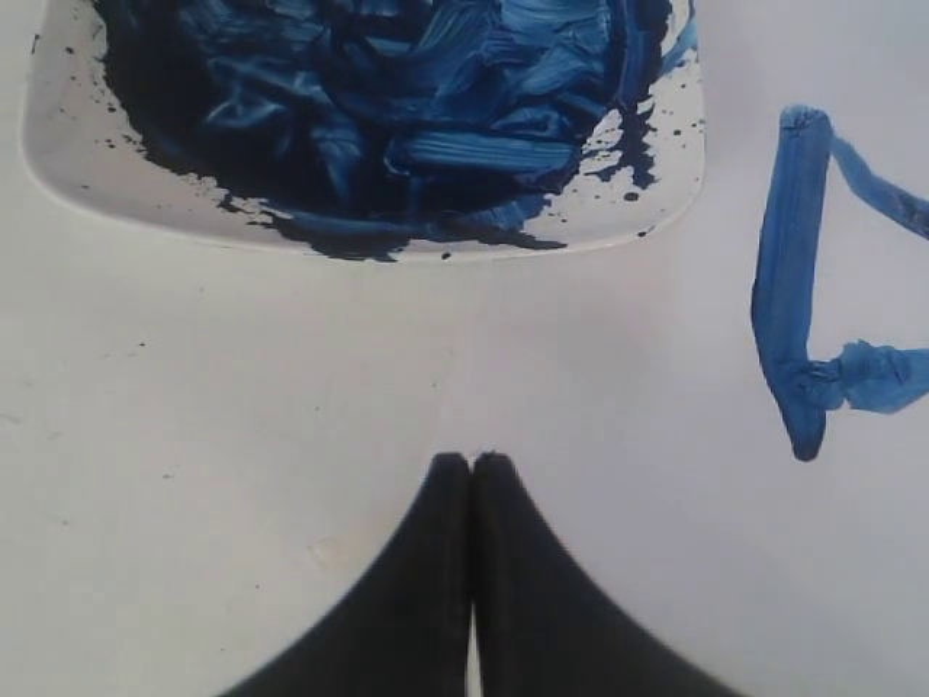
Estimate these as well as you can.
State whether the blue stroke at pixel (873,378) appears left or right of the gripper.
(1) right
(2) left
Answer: 1
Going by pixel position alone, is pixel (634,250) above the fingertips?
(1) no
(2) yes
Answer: 2
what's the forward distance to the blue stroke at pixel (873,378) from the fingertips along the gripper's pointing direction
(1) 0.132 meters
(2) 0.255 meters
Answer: 1
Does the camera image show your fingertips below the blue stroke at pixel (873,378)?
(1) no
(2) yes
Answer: 2
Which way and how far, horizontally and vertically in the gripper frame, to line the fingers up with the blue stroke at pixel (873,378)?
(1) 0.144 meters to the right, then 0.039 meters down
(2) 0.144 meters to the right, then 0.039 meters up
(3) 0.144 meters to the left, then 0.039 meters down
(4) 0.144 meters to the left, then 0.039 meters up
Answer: 1
